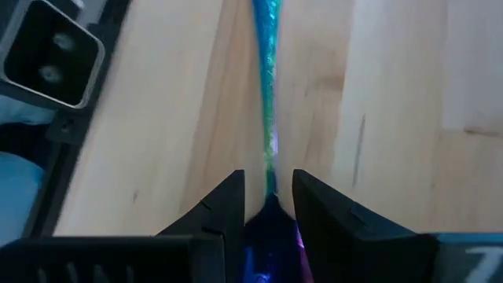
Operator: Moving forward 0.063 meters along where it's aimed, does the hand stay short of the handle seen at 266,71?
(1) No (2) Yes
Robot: 1
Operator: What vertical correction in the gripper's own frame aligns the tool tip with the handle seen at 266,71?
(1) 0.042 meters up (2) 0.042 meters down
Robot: 1
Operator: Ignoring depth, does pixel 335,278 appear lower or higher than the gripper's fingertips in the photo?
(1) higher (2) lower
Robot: 2
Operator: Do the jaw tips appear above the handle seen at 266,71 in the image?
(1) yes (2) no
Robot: 2
